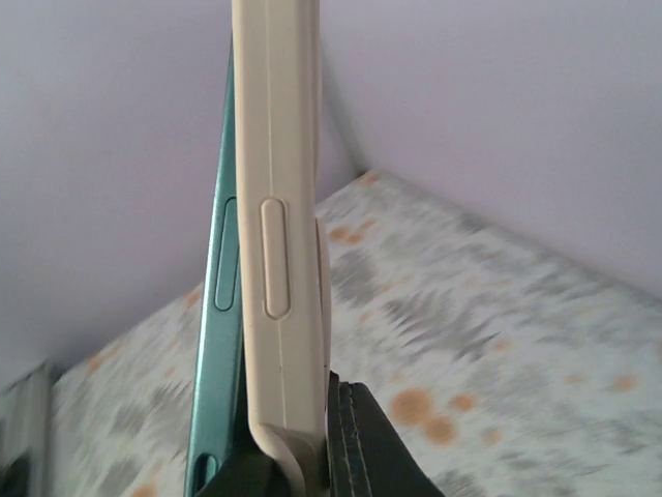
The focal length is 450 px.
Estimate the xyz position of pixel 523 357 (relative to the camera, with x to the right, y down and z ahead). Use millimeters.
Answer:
(206, 117, 482)

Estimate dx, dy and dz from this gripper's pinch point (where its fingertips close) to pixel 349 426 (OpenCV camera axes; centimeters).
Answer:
(0.6, -0.5, -2.2)

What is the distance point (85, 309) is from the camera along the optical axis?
80.6 centimetres

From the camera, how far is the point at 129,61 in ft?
2.24

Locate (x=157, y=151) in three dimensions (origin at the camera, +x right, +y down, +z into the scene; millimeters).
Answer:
(-302, -168, 757)

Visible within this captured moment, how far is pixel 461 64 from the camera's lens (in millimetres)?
527

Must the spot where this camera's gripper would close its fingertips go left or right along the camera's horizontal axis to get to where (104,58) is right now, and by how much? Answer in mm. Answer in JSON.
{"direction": "left", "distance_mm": 346}

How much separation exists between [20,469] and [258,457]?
762mm

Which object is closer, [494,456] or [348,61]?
[494,456]

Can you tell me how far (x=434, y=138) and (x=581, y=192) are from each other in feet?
0.77

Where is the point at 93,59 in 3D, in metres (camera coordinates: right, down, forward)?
(-0.363, -0.288, 0.658)

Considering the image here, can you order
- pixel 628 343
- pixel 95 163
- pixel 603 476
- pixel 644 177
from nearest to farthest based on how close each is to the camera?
pixel 603 476 → pixel 644 177 → pixel 628 343 → pixel 95 163

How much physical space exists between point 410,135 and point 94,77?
50.2 cm

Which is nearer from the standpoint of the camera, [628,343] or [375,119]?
[628,343]

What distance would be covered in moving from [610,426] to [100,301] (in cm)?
80.2

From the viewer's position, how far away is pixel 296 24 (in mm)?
65

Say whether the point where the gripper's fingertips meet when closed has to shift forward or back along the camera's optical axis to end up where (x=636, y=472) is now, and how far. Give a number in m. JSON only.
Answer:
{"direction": "forward", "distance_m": 0.275}

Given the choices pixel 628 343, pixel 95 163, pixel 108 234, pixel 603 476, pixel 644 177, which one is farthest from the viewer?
pixel 108 234

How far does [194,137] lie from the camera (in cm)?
77.7

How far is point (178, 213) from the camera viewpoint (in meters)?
0.82

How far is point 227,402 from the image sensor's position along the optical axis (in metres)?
0.08

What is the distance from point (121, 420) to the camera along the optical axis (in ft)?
2.06

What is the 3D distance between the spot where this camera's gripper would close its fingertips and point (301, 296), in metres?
0.04

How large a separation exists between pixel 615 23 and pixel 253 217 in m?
0.41

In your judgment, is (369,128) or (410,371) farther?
(369,128)

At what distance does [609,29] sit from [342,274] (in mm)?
445

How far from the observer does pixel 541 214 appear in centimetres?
56.0
